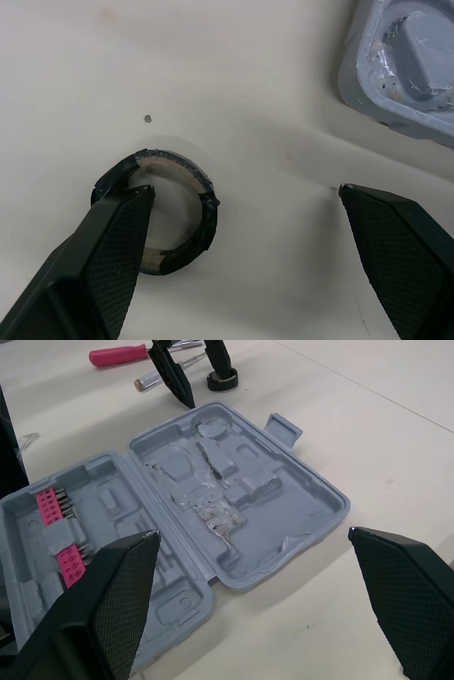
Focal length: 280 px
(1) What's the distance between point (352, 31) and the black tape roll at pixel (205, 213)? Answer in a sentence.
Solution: That's roughly 8 cm.
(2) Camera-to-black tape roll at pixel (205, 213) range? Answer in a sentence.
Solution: I'd say 10 cm.
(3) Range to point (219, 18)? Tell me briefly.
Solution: Around 10 cm.
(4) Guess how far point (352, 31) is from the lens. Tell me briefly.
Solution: 9 cm.
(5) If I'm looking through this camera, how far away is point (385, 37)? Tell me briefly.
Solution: About 10 cm.
